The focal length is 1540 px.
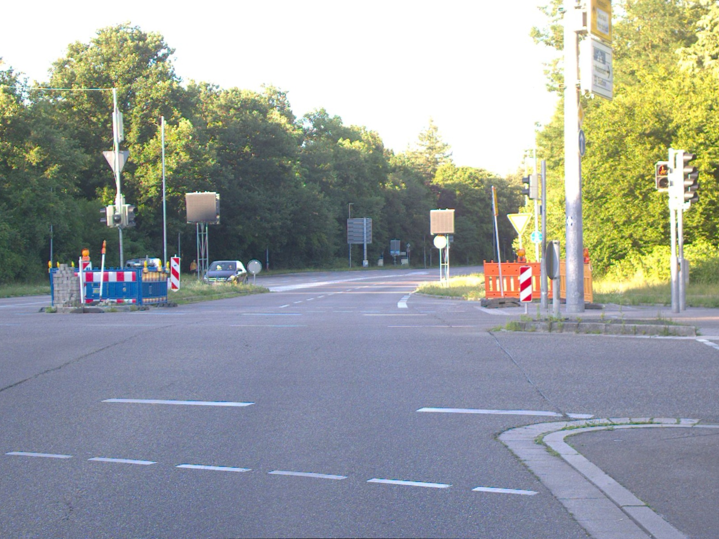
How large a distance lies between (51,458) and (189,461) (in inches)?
39.5

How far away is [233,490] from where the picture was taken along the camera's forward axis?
9.30m

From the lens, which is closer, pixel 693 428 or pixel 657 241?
pixel 693 428

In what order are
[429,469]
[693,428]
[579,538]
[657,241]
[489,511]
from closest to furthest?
[579,538]
[489,511]
[429,469]
[693,428]
[657,241]

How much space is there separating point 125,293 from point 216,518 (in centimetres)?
3497

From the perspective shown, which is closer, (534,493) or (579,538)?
(579,538)

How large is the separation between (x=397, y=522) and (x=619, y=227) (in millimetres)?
53599

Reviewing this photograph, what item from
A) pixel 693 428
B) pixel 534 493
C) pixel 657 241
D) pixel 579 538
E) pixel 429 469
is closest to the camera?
pixel 579 538

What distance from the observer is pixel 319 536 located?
7.93 m

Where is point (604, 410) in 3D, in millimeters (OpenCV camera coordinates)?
(2114, 1212, 13337)

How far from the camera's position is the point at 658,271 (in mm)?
57305

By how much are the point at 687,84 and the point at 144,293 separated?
29412 millimetres

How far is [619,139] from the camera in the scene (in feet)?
200

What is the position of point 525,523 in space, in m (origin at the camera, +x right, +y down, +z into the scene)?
(0.89, 1.36, 8.32)

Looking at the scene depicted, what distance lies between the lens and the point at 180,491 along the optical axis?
9264 mm

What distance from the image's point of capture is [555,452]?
10941mm

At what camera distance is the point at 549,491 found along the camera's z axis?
9.25 m

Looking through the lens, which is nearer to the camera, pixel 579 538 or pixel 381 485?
pixel 579 538

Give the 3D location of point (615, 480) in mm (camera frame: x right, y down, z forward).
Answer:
(1608, 1318, 9711)

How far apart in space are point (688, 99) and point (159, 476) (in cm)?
5444

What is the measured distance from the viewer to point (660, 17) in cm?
7656

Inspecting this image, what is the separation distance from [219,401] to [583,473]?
510 cm

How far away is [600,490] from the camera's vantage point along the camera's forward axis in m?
9.35
